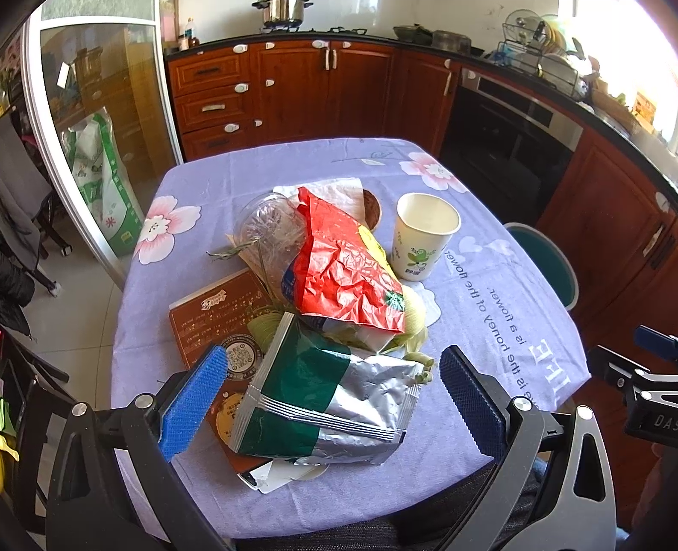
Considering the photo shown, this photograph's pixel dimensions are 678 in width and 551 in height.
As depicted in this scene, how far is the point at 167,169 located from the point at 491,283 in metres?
1.406

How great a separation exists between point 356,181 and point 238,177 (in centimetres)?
22.1

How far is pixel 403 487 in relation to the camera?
0.159 metres

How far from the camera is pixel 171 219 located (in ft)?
1.123

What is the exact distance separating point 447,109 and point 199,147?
50.43 inches

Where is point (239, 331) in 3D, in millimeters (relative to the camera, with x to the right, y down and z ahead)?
(-88, 50, 218)

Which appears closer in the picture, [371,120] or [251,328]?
[251,328]

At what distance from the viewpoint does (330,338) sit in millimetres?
193

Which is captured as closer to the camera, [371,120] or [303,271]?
[303,271]

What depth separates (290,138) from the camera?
52.75 inches

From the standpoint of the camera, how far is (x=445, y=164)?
3.581 feet

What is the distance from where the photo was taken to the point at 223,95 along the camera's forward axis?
100.7 cm

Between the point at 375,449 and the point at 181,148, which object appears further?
the point at 181,148

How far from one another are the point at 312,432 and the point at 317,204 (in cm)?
16.9

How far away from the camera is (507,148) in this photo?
712 millimetres

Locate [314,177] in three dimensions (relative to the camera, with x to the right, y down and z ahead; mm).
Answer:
(-42, -167, 427)

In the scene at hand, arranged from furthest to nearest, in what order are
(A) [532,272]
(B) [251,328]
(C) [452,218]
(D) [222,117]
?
(D) [222,117], (A) [532,272], (C) [452,218], (B) [251,328]

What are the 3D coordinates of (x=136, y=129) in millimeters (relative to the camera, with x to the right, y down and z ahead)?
(-794, -580, 682)

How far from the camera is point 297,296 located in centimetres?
16.1

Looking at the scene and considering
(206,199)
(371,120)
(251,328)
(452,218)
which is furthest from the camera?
(371,120)

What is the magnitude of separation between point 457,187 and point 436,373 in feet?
1.235

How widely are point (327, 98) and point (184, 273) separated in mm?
1341

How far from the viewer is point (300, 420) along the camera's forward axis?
15.1 cm
